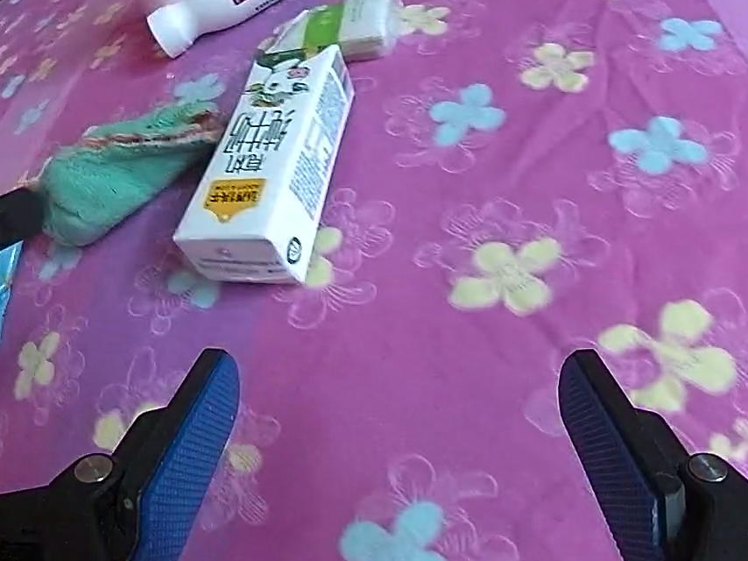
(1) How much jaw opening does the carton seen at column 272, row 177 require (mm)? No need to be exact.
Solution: 53mm
